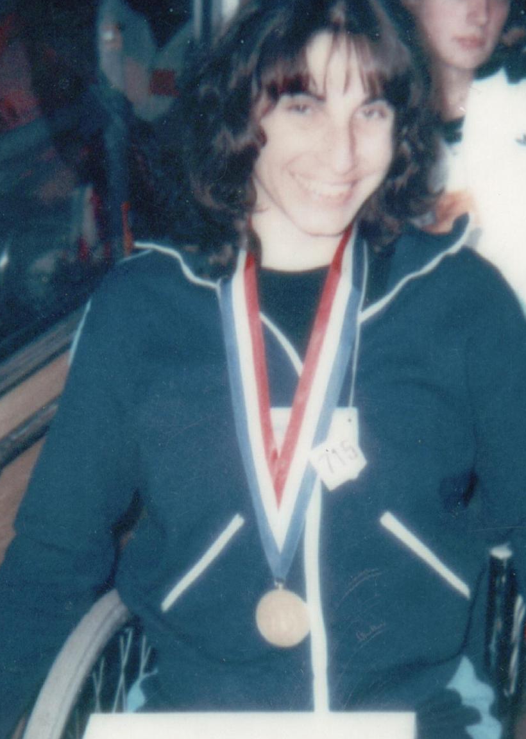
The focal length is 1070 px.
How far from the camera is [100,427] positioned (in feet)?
4.83

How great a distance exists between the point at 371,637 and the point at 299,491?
0.73 ft

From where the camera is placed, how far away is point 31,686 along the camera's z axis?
1450 mm

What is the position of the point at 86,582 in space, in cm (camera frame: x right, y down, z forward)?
(-25, 30, 149)

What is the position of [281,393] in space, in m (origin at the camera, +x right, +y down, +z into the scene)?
(0.03, 0.03, 1.54)

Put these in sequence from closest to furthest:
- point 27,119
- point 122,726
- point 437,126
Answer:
point 122,726 < point 437,126 < point 27,119

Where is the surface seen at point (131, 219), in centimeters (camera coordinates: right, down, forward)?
(-31, -35, 255)

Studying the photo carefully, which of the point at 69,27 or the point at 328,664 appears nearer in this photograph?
the point at 328,664

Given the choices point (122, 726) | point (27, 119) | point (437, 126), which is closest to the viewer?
point (122, 726)

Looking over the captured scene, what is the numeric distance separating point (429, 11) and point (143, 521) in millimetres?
1241

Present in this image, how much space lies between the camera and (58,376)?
7.25 ft

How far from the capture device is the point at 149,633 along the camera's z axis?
154 cm

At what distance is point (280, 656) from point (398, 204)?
0.72 metres

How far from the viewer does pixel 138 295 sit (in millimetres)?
1525

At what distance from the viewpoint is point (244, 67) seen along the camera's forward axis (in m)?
1.57

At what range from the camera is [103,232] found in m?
2.49

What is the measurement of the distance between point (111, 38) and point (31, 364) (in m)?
0.75

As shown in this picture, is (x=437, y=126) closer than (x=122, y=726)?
No

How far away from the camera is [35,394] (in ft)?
6.93

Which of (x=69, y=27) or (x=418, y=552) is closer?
(x=418, y=552)

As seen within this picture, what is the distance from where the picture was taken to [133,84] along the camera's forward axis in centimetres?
252

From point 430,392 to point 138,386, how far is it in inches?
16.0

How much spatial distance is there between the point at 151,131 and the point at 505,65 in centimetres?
82
